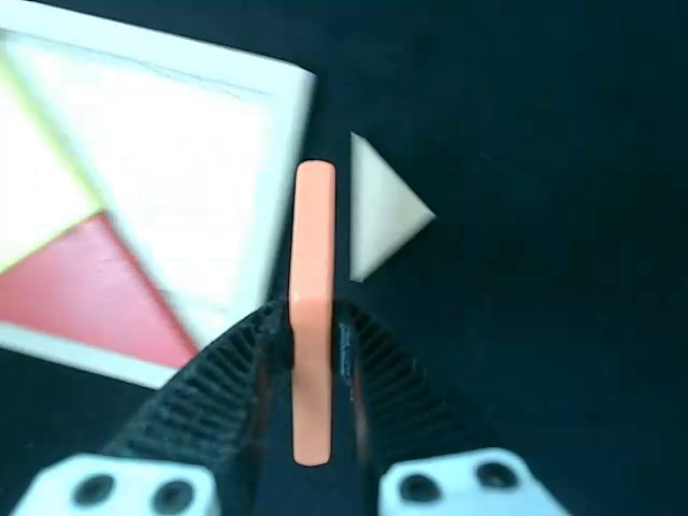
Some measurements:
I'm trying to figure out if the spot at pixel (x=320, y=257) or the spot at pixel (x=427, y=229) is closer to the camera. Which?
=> the spot at pixel (x=320, y=257)
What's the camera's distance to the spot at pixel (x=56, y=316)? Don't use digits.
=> one hundred eighty-one millimetres
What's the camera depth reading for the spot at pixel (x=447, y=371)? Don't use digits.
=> one hundred eighty millimetres
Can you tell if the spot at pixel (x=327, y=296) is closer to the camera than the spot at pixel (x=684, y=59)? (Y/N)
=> Y
